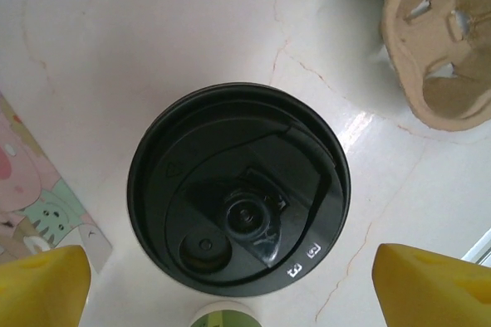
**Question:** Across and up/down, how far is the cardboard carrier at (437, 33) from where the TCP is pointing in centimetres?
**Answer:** Approximately 14.6 centimeters to the right and 4.1 centimeters up.

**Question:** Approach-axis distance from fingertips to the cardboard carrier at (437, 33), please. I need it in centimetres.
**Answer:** I'd say 16.9 centimeters.

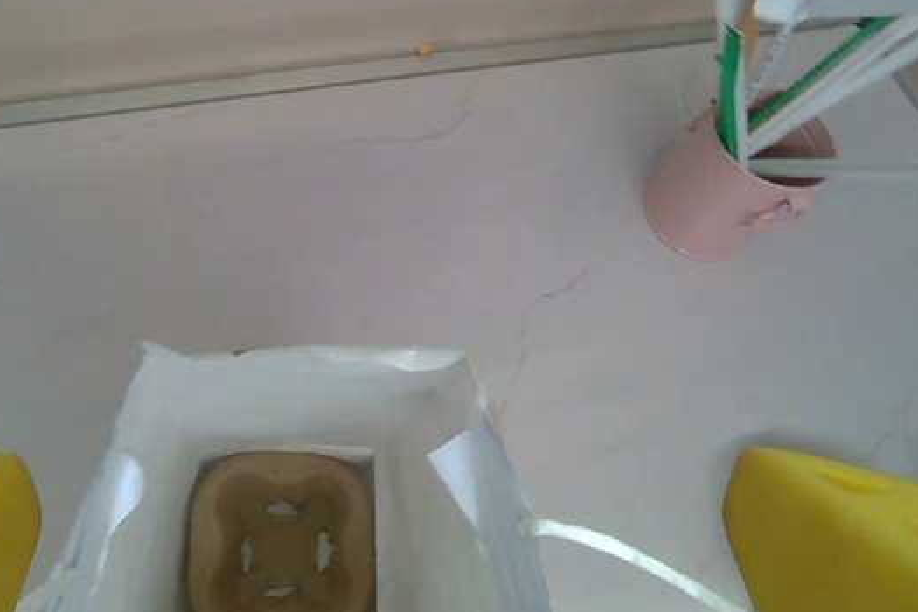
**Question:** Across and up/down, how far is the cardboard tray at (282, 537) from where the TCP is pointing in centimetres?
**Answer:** Approximately 5.8 centimeters to the left and 29.4 centimeters down.

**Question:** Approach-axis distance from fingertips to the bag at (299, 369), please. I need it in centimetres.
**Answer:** I'd say 13.2 centimeters.

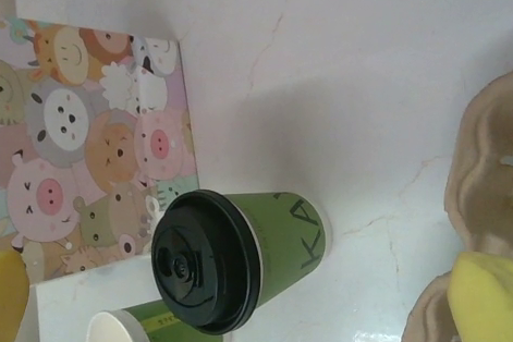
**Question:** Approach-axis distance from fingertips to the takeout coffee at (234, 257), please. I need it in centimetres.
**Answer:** I'd say 11.4 centimeters.

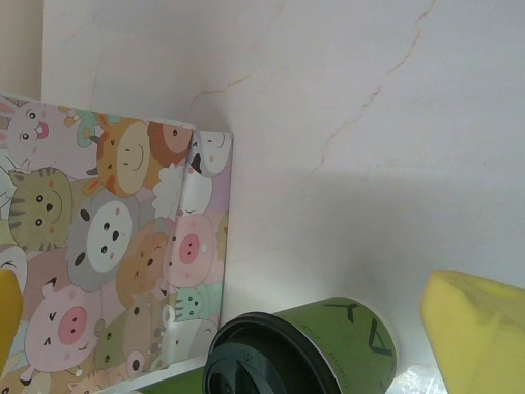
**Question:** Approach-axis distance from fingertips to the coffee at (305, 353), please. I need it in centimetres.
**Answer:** I'd say 6.4 centimeters.

